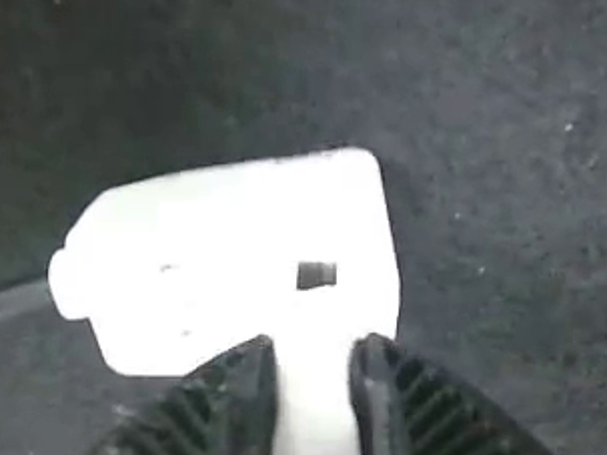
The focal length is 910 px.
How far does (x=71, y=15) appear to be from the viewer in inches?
5.63

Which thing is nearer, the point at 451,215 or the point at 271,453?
the point at 271,453

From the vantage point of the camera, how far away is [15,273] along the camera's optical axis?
0.577 ft

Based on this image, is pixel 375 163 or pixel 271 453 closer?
pixel 271 453

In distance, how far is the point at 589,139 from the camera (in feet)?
0.452

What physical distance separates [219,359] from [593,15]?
0.072 meters

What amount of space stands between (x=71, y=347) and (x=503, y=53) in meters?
0.104

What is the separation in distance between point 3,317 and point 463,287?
0.091m

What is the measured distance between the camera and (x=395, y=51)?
13.6 cm

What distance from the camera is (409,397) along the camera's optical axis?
0.386 ft

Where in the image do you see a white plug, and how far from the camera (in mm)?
(233, 261), 141 mm

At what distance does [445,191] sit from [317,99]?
0.085ft

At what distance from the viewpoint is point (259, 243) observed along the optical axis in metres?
0.140

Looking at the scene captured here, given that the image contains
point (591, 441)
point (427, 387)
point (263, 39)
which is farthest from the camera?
point (591, 441)

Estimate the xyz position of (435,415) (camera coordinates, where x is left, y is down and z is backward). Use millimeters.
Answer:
(-17, 24, -113)

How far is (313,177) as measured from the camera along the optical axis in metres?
0.142

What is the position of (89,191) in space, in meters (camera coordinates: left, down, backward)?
(0.037, -0.006, -0.161)

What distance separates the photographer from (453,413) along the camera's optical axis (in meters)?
0.113
